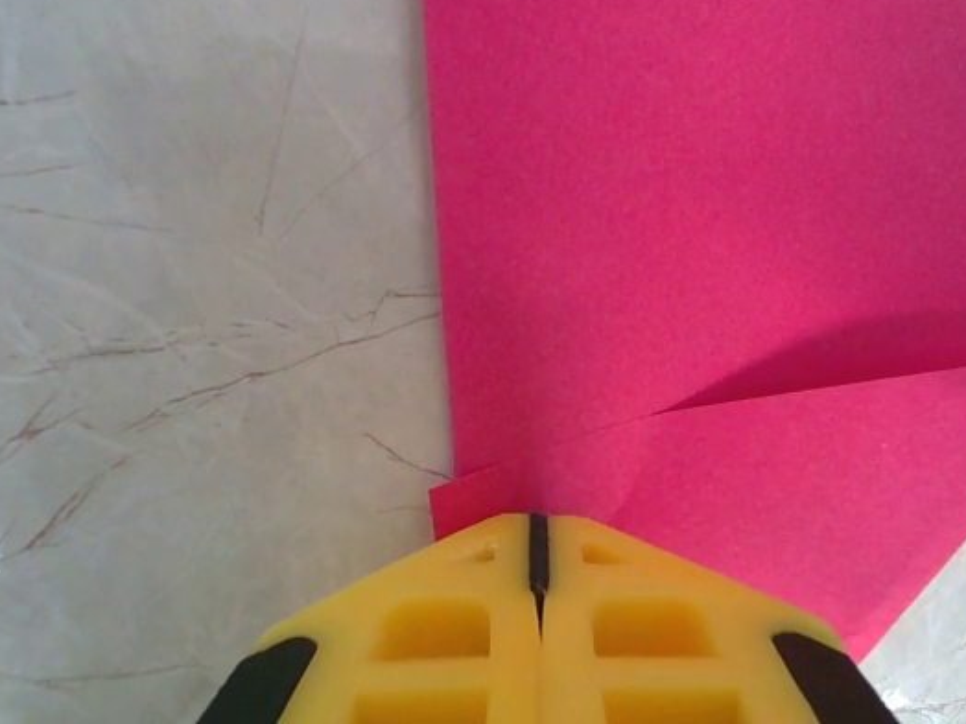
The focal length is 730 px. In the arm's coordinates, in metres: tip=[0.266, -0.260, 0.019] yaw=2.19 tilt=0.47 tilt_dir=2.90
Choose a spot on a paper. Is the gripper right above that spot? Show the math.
Paper: at (760, 161)
Where the gripper would land: (535, 549)
Offset right in the picture ≈ 0.032 m
Offset up in the picture ≈ 0.050 m
Picture right, in the arm's axes = (cos(yaw), sin(yaw)) = (cos(2.19), sin(2.19)) = (-0.580, 0.814)
Picture up, in the arm's axes = (-sin(yaw), cos(yaw)) = (-0.814, -0.580)
Move = offset right × picture right + offset up × picture up = 0.032 × (-0.580, 0.814) + 0.050 × (-0.814, -0.580) = (-0.059, -0.003) m
Goal = tip + move = (0.266, -0.260) + (-0.059, -0.003) = (0.207, -0.263) m
Distance to move = √((-0.059)² + (-0.003)²) = 0.059 m
Lined up (within 0.02 m)? 0.059 ≥ 0.02, so no
